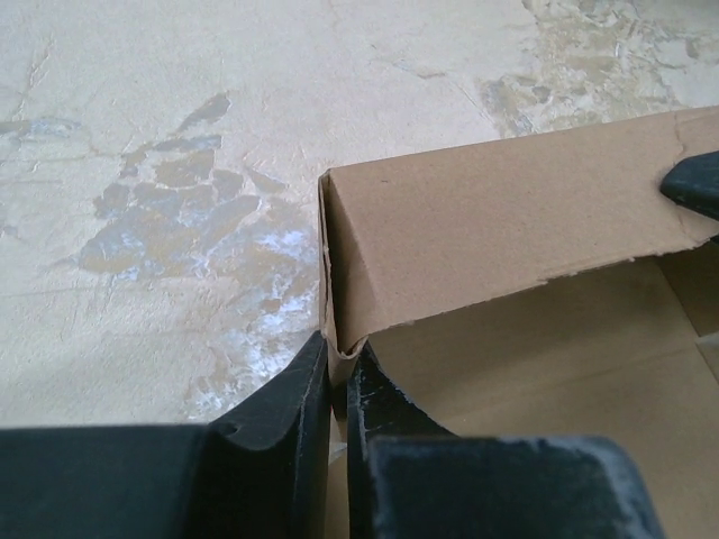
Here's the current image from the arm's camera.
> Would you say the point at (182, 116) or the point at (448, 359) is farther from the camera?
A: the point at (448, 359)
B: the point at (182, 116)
B
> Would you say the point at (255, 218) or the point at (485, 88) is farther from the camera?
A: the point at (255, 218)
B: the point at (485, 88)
B
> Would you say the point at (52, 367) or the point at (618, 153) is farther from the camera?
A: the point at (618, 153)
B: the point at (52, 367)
B
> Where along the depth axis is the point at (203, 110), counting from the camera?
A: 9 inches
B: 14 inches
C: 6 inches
A
